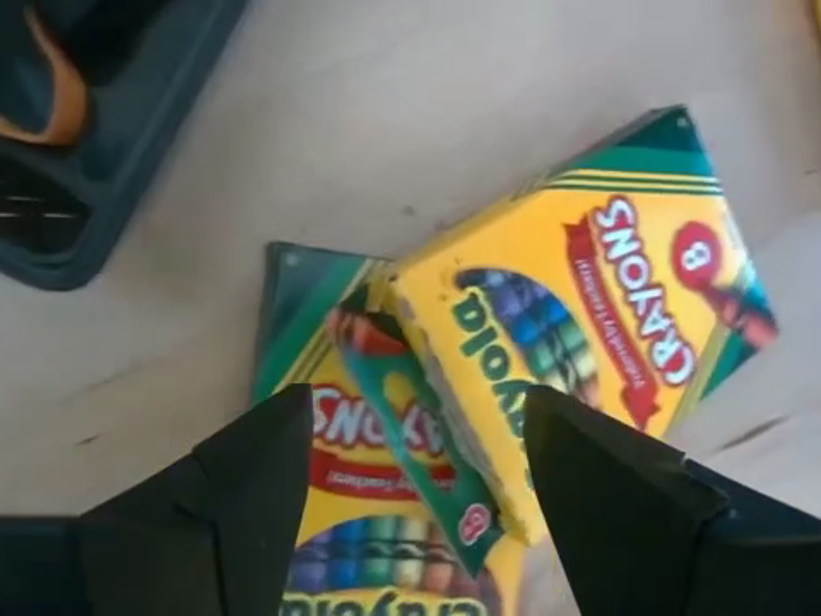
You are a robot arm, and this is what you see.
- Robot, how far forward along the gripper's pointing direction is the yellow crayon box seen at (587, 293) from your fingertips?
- 1.2 inches
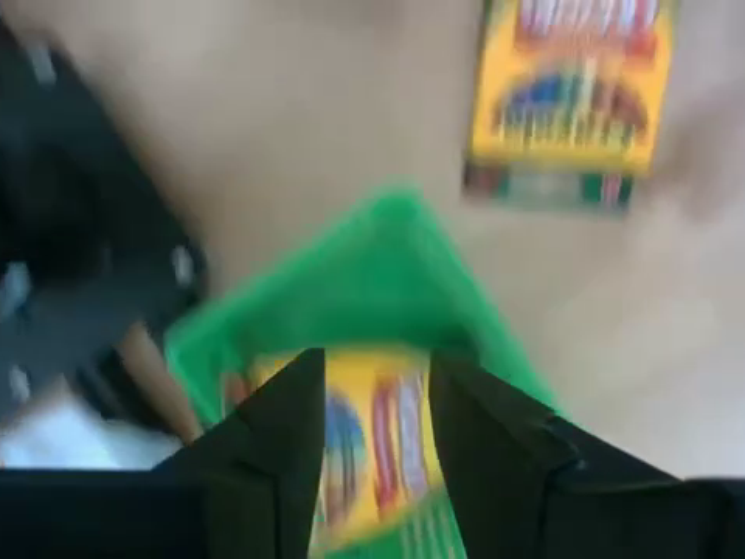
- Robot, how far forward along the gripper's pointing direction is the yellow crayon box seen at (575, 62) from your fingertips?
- 4.7 inches
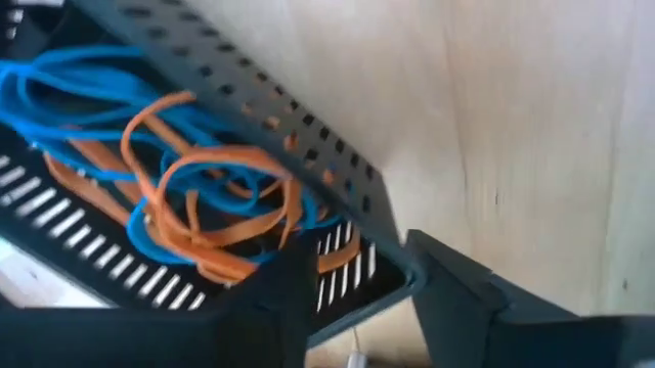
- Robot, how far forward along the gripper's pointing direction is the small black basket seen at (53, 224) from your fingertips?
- 0.9 inches
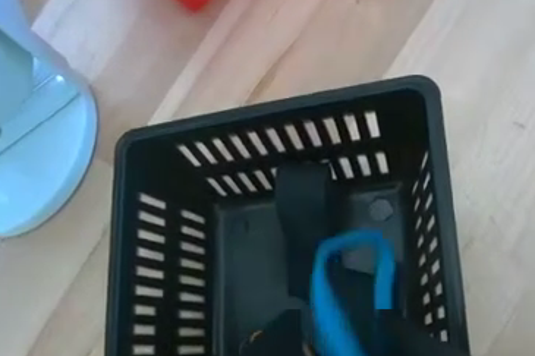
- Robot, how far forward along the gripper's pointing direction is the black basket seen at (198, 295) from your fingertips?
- 3.2 inches
